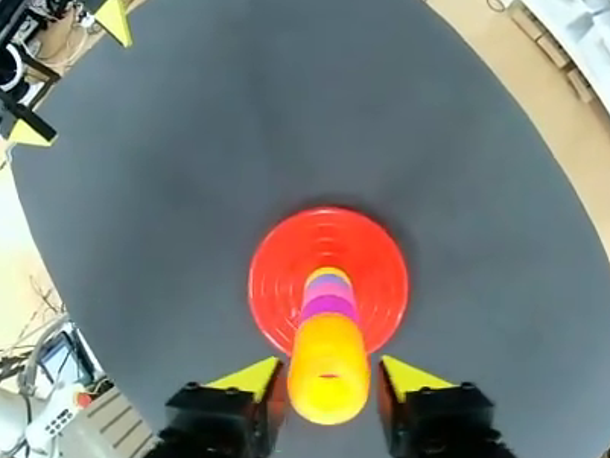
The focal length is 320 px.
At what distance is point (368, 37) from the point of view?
0.353 m

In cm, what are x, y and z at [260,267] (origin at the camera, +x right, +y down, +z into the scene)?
(-4.6, 3.9, 33.3)

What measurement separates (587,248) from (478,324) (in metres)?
0.208

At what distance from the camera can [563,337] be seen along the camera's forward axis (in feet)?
1.042

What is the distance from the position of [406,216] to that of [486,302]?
142 millimetres

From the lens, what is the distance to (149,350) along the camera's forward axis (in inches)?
14.13

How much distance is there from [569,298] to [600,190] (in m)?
1.179

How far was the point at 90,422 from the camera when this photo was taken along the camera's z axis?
17.07 inches

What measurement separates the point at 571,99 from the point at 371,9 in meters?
1.310

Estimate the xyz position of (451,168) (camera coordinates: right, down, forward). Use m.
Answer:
(0.167, -0.073, 0.341)

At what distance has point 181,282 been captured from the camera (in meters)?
0.359

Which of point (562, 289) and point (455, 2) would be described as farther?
point (455, 2)

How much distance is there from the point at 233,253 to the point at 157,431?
287 mm

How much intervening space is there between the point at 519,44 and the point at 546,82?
0.214m

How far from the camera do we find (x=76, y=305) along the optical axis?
0.370 m

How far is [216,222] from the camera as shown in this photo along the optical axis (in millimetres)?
358

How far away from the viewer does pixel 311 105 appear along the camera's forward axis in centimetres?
35.5

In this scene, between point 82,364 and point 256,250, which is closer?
point 256,250

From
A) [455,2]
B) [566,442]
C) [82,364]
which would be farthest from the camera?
[455,2]

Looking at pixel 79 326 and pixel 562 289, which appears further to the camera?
pixel 79 326

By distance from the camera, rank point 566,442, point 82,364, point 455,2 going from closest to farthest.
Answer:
point 566,442 → point 82,364 → point 455,2

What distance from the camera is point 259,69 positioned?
0.362 meters

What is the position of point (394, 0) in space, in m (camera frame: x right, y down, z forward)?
(0.113, -0.320, 0.352)
